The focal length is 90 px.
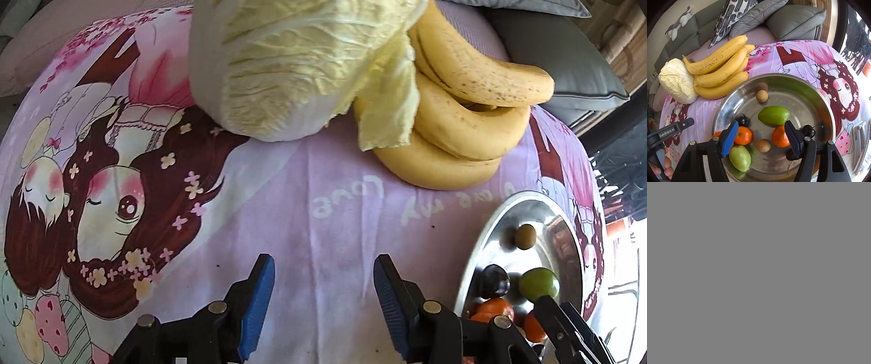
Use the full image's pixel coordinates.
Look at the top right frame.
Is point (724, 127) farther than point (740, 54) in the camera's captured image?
No

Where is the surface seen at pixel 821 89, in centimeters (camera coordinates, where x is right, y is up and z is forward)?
(14.4, 2.2, 16.7)

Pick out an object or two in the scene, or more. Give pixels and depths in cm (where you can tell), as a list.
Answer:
- pale cabbage (676,81)
- large green fruit (774,115): 14.0 cm
- steel bowl (827,106): 12.3 cm

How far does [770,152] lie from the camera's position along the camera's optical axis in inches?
5.59

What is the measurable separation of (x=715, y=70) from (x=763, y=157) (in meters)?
0.232

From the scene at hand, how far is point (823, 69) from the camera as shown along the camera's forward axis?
0.193m

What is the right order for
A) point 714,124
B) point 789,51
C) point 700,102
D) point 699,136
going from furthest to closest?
point 789,51
point 700,102
point 699,136
point 714,124

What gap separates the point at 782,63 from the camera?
233 millimetres

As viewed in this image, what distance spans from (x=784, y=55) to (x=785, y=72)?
0.271ft

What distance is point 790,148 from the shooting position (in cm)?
13.7

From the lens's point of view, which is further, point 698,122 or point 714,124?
point 698,122

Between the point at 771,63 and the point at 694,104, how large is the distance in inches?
11.49

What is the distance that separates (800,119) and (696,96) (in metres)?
0.310

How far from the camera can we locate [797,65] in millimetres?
220

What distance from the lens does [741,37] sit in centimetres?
16.5

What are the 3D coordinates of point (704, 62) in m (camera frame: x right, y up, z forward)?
(-0.136, 0.087, 0.162)

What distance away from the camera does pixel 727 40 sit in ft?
1.285

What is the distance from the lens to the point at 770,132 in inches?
6.29
